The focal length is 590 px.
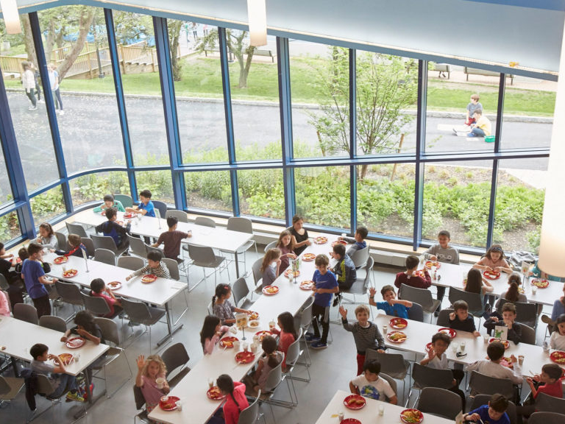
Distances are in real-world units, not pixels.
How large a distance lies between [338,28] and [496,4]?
8.11 ft

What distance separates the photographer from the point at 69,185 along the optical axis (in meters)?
12.9

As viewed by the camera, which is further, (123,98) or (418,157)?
(123,98)

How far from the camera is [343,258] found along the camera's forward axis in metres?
9.17

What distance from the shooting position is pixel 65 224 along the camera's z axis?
12210mm

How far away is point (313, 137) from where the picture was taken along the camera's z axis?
449 inches

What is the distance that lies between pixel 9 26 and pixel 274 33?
13.6ft

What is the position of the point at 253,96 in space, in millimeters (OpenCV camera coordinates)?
(-570, -2250, 11488)

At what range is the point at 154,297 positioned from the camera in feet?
27.7

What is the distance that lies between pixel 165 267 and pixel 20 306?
7.01 ft

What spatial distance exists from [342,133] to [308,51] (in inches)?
64.6

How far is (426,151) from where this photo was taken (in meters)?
10.6

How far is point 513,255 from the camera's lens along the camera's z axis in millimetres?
9975

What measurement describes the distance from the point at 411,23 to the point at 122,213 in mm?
6388

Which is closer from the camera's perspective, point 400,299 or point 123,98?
point 400,299

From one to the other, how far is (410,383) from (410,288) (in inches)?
50.9

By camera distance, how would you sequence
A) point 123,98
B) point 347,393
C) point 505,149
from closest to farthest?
1. point 347,393
2. point 505,149
3. point 123,98

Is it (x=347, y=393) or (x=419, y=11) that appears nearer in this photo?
(x=347, y=393)

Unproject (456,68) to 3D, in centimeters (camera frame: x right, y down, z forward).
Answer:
(281, -231, 961)

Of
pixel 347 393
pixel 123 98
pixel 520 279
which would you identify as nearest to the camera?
pixel 347 393

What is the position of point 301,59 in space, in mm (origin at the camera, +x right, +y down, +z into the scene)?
(359, -2825, 10908)

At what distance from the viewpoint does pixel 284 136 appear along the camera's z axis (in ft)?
37.6

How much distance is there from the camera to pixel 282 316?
7113mm
